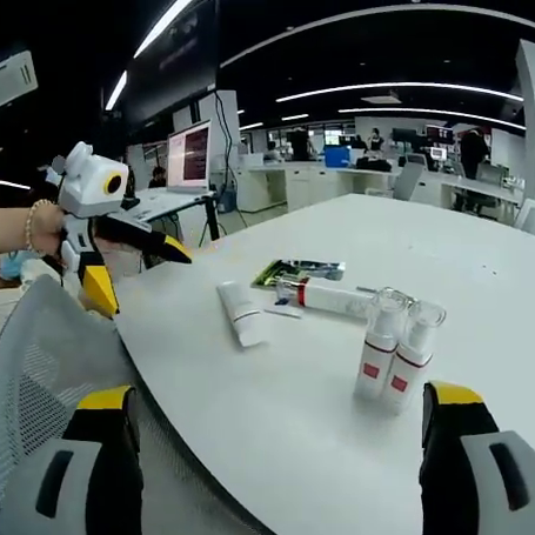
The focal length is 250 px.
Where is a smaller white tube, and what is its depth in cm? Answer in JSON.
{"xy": [248, 319], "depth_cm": 33.2}
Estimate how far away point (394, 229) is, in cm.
68.1
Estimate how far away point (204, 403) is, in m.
0.246
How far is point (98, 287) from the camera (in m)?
0.174
